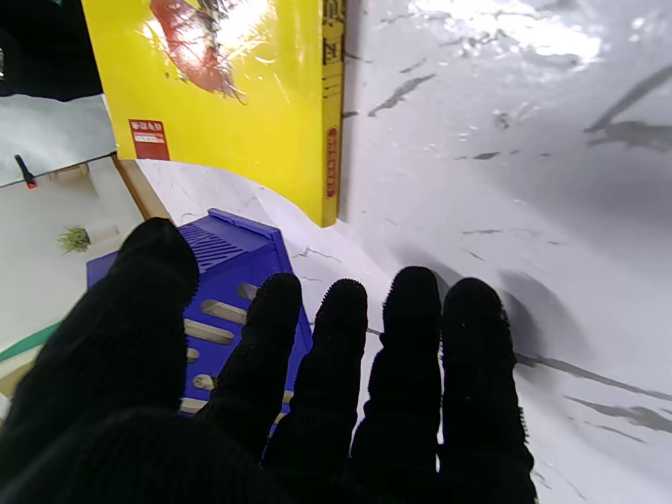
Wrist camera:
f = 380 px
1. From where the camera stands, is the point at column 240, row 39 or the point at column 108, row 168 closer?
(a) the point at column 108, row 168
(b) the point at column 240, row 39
(b)
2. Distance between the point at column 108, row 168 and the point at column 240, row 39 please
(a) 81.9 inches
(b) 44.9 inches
(b)
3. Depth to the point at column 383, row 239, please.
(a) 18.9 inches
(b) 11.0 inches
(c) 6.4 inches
(c)
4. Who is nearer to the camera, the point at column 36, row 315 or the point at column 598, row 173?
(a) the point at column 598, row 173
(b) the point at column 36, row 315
(a)
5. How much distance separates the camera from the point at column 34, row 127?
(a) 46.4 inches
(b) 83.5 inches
(b)
